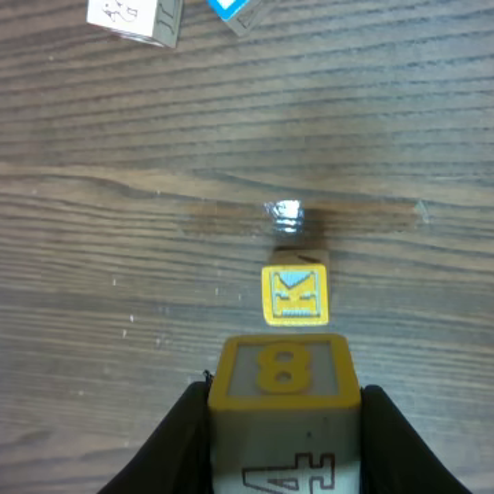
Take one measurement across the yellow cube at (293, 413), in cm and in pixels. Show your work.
True size ≈ 2.6 cm
Opposite edges: (210, 413), (358, 413)
Size in the image = 358 - 210 = 148 px
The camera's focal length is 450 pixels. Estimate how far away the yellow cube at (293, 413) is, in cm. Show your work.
Distance = focal length * true size / size in the image = 450 * 2.6 / 148 = 7.9 cm
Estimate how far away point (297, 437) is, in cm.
7.8
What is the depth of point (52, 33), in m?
0.223
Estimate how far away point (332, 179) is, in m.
0.225
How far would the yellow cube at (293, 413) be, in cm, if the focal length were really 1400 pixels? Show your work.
Distance = focal length * true size / size in the image = 1400 * 2.6 / 148 = 24.6 cm
